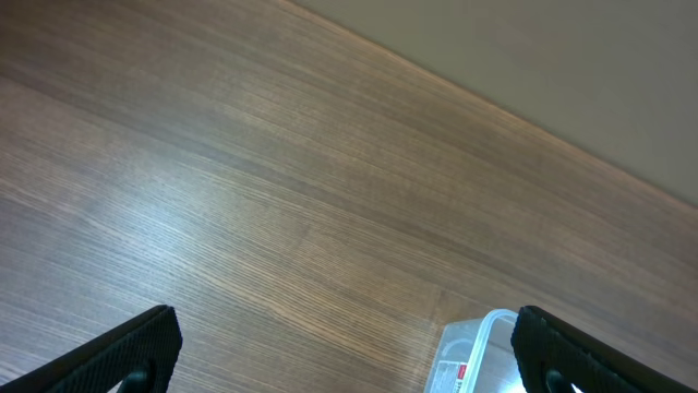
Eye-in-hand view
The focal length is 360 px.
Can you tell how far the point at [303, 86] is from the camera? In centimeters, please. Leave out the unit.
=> 44.8
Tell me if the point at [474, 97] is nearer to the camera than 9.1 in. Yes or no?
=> no
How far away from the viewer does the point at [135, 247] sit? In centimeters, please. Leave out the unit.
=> 34.5
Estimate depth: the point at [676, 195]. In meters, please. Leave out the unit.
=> 0.521
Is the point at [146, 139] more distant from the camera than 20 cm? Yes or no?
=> yes
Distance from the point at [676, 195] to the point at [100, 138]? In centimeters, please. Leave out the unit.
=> 76.8
